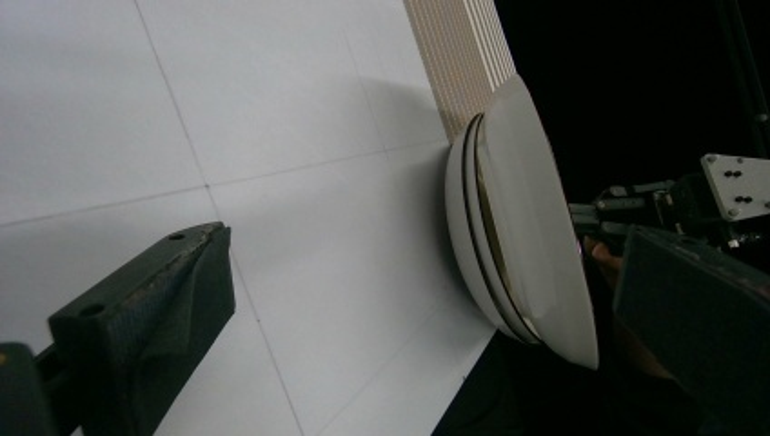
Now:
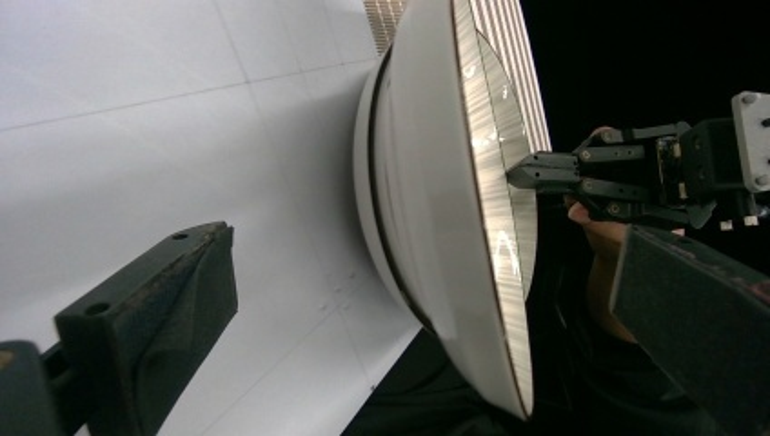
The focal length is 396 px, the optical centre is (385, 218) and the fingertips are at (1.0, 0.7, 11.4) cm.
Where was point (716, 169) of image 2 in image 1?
[699, 208]
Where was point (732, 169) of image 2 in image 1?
[711, 207]
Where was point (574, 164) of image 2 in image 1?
[594, 211]
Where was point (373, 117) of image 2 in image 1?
[464, 169]
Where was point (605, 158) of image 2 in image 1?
[616, 207]
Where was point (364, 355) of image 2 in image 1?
[457, 349]
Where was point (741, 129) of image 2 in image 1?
[711, 179]
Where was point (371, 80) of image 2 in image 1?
[458, 147]
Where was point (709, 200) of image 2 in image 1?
[701, 235]
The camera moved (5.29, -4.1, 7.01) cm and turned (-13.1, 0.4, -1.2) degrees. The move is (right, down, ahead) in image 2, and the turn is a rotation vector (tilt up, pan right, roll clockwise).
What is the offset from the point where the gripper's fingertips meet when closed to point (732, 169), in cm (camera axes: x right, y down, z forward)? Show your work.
Same point in image 1: (711, 207)
Lens distortion: small
Without the rotation = (711, 207) rotated by (13.1, -0.4, 1.2) degrees = (718, 122)
Parallax in y = 122 - 169 = -47 px
Pixels from centre = 122 - 218 = -96 px
Depth = (focal length · move down - pixels from centre · move ahead) / parallax = (396 · (-4.1) - (-96) · 7.01) / (-47) = (-1623.6 - (-672.96)) / (-47) = -950.64 / (-47) = 20.2 cm
Right of the camera ≈ 18.0 cm
Down from the camera ≈ -2.5 cm
From the fingertips = (right, down, depth) - fingertips = (18.0, -2.5, 20.2) - (1.0, 0.7, 11.4) = (17.0, -3.2, 8.8) cm
Between the fingers? no
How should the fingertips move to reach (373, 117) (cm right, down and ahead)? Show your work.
Same point in image 1: (464, 169)
Lens distortion: small
Without the rotation = (464, 169) rotated by (13.1, -0.4, 1.2) degrees = (468, 75)
Parallax in x = 468 - 373 = 95 px
Pixels from centre = 468 - 385 = 83 px
Depth = (focal length · move right - pixels from centre · move ahead) / parallax = (396 · 5.29 - 83 · 7.01) / 95 = (2094.84 - 581.83) / 95 = 1513.01 / 95 = 15.9 cm
Right of the camera = (x - centre x) · depth / focal length = (373 - 385) · 15.9 / 396 = -0.5 cm
Down from the camera = (y - centre y) · depth / focal length = (117 - 218) · 15.9 / 396 = -4.1 cm
From the fingertips = (right, down, depth) - fingertips = (-0.5, -4.1, 15.9) - (1.0, 0.7, 11.4) = (-1.5, -4.8, 4.5) cm
Between the fingers? no
